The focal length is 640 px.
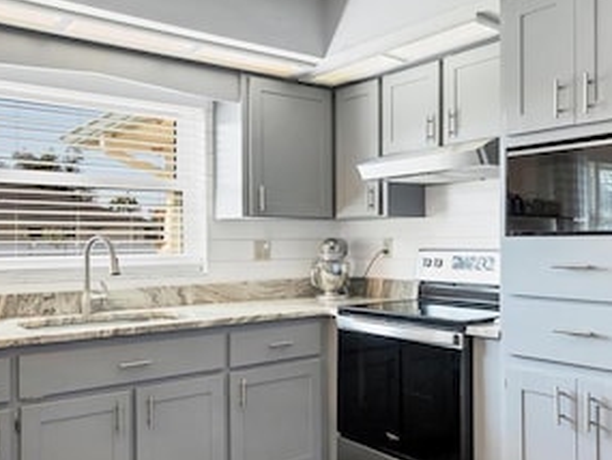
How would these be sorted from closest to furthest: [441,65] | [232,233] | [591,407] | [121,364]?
[591,407] → [121,364] → [441,65] → [232,233]

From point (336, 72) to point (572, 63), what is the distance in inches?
55.0

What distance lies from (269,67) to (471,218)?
1.28m

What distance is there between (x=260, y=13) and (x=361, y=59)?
20.3 inches

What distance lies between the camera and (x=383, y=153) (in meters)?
3.34

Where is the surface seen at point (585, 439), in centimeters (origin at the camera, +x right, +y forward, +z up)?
(95, 212, -71)

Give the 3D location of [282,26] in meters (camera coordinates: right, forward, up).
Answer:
(-0.11, 3.12, 0.96)

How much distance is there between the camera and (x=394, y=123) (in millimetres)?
3272

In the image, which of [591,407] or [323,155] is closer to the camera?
[591,407]

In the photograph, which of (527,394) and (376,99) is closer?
(527,394)

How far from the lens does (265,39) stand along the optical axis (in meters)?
3.06

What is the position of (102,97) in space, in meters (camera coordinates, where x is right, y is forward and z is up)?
(-1.02, 3.28, 0.65)

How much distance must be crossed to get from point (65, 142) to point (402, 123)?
5.44 ft

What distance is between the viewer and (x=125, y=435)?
255 centimetres

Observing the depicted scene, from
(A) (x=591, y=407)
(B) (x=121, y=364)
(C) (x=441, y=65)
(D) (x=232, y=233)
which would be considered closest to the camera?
(A) (x=591, y=407)

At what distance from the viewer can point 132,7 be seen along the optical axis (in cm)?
266

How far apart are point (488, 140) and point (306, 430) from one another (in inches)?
63.2

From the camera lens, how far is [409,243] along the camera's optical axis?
3507 mm

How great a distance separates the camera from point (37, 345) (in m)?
2.35

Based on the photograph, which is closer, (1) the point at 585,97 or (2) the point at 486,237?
(1) the point at 585,97

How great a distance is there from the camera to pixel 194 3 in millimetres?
2829

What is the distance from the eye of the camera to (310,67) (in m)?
3.33

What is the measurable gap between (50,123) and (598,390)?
265 centimetres
